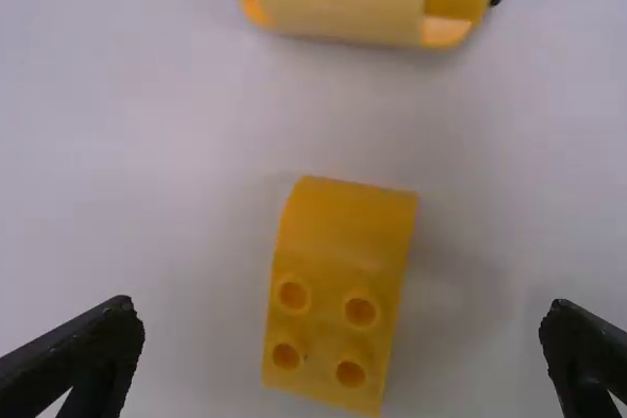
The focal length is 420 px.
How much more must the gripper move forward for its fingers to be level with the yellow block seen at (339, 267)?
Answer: 0.5 cm
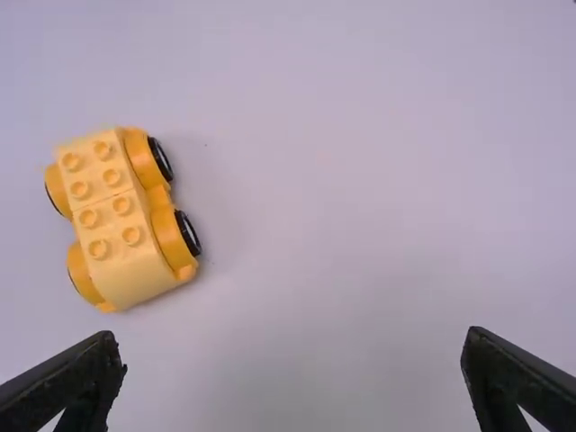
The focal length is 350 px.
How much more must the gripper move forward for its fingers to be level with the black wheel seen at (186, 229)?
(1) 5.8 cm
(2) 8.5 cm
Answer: (2)
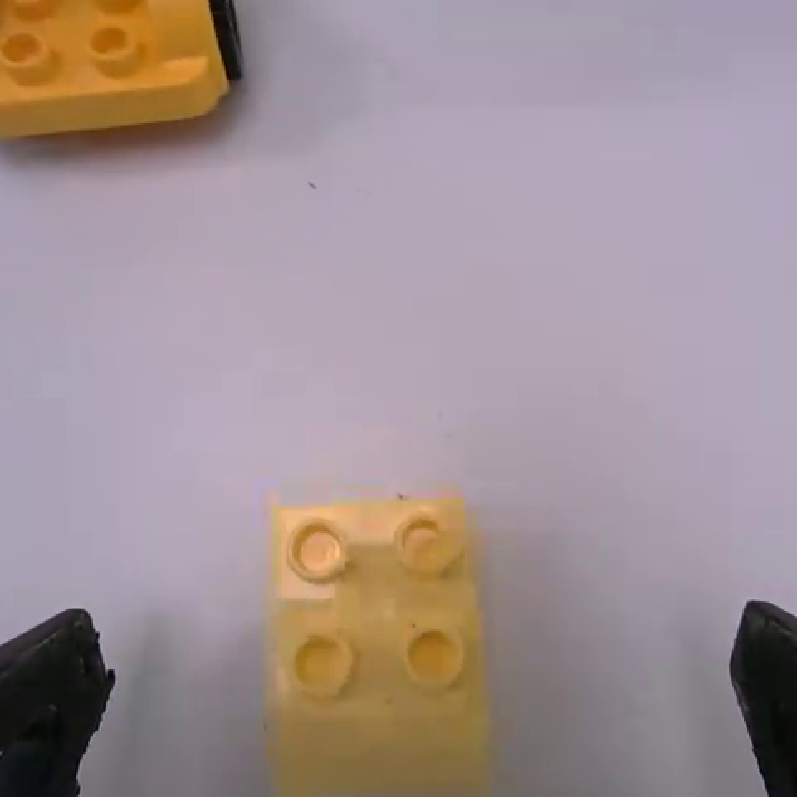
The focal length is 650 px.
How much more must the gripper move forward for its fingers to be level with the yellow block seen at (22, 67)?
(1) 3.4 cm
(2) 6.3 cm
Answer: (2)
